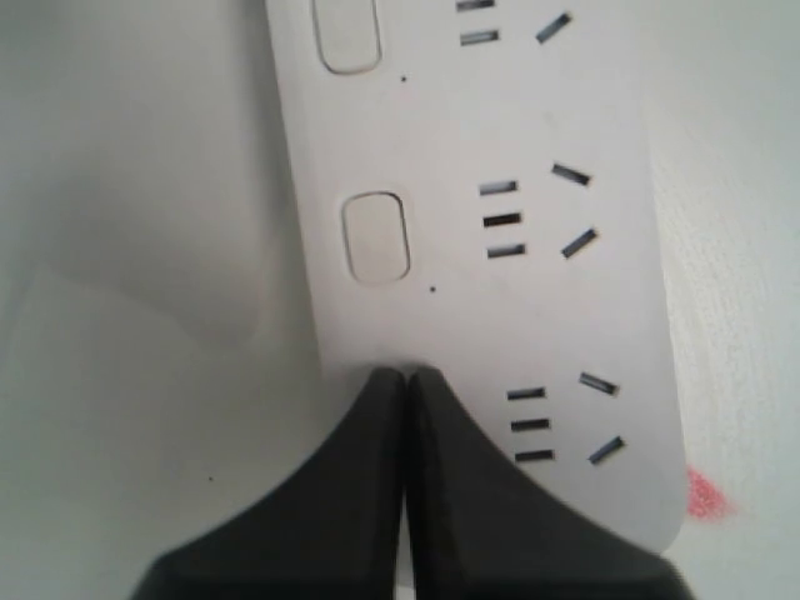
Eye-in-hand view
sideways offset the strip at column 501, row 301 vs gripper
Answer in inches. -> right: 0.7 in
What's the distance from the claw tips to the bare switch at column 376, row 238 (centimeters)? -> about 4.1 cm
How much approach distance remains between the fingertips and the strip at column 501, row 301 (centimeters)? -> about 1.1 cm
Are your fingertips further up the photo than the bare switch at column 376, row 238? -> no
